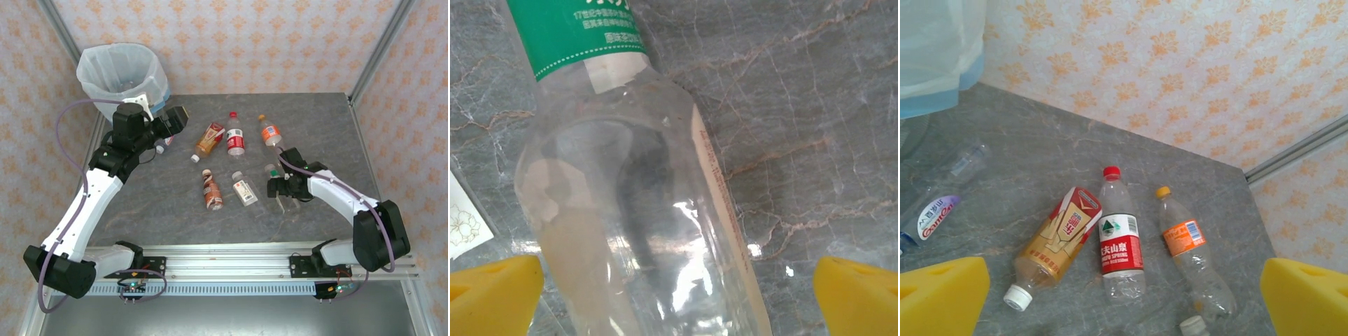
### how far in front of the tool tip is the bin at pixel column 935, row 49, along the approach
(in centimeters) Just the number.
16.2

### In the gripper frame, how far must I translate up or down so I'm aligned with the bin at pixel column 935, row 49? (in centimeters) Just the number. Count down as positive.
-6.3

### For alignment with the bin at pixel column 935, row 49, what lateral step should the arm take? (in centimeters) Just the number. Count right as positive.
-14.9

